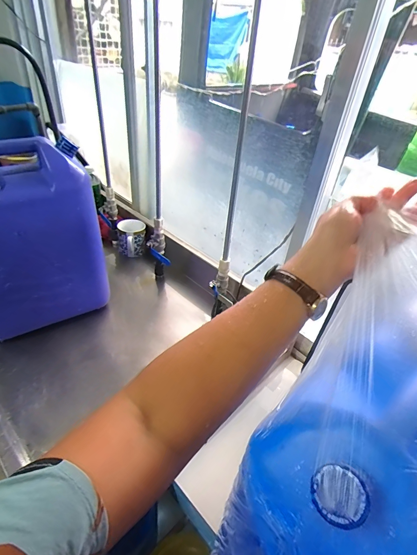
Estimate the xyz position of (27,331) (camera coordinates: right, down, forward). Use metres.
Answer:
(-0.431, 0.129, 0.752)

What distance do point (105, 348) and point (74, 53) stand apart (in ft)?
5.413

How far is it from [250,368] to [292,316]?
0.062 meters

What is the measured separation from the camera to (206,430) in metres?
0.273

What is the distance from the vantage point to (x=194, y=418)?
0.847 ft

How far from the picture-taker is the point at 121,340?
788 mm

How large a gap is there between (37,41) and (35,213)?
1251 millimetres

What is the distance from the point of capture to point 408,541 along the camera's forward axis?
0.202 meters

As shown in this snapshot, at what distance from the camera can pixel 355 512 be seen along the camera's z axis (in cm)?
20.5

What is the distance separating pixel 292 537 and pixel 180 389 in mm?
144

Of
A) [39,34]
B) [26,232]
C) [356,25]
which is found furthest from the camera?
[39,34]

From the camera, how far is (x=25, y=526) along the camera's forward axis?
0.174 m

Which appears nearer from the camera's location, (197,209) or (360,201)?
(360,201)

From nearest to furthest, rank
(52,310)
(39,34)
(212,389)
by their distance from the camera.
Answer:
(212,389) → (52,310) → (39,34)

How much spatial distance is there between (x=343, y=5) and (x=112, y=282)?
905 mm

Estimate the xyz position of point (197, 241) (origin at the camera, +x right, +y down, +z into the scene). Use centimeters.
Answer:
(-3.7, -12.0, 106.4)

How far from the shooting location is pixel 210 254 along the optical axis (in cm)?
107.6

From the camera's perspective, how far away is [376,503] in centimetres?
21.0

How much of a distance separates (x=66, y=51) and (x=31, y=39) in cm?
20.7

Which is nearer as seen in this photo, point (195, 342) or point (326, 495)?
point (326, 495)

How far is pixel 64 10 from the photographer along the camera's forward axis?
141.9cm

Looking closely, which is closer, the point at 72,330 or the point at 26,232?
the point at 26,232

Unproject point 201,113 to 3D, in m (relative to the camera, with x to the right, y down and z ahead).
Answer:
(-0.019, -0.422, 0.811)
